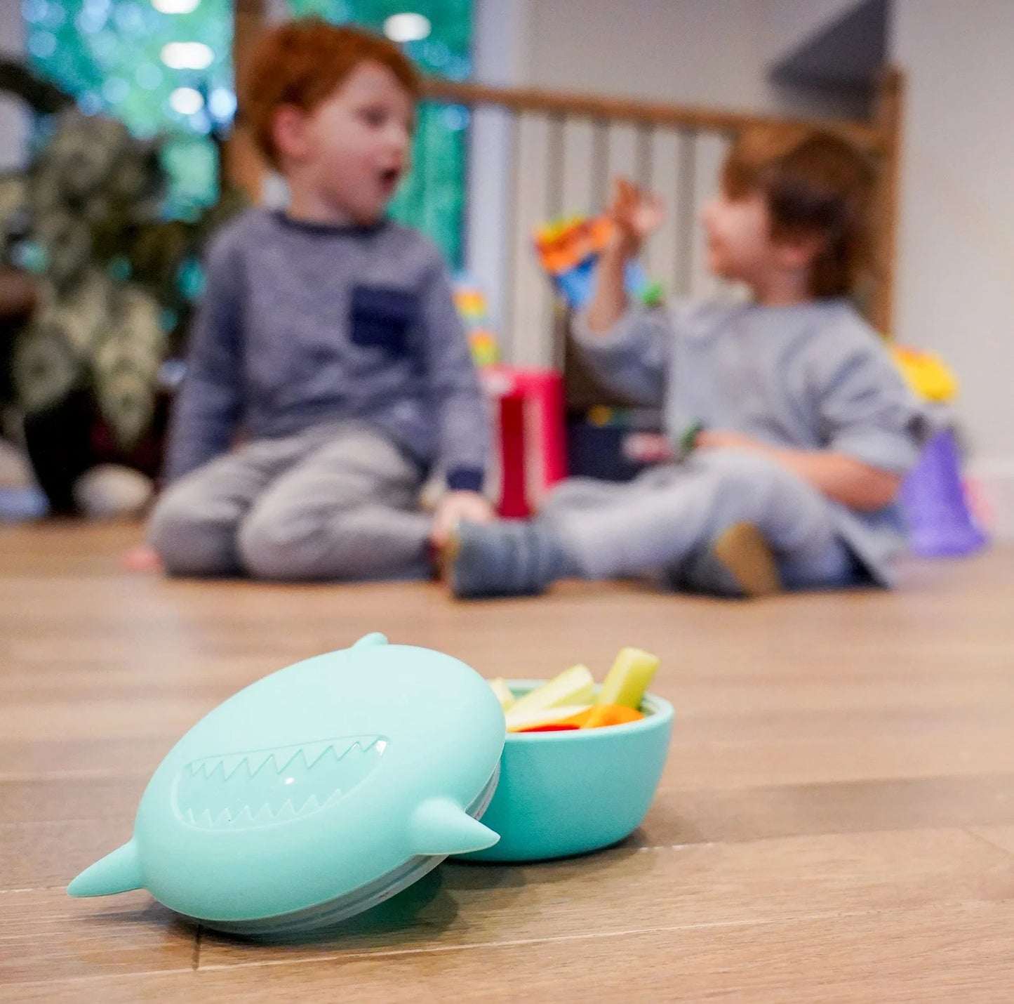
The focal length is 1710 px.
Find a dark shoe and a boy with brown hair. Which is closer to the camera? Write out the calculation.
Dark shoe: at (503, 560), depth ≈ 164.8 cm
Boy with brown hair: at (325, 344), depth ≈ 188.4 cm
Depths: 164.8 < 188.4
Closer: dark shoe
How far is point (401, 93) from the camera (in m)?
1.898
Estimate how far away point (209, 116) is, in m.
2.515
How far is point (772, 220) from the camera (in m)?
1.895
